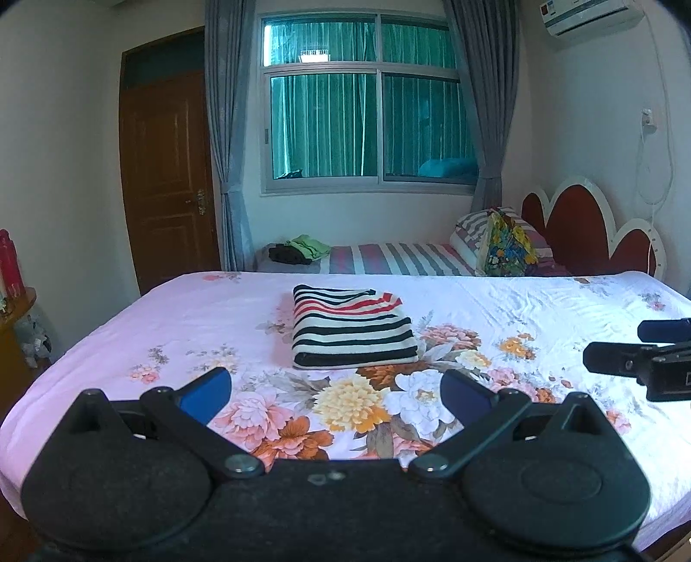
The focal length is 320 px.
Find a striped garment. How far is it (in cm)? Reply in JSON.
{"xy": [351, 329], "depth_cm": 54.5}
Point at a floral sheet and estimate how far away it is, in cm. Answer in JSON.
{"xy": [540, 311], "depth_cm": 70.2}
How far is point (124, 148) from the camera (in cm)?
194.9
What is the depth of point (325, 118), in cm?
207.0
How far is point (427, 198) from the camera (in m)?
2.190
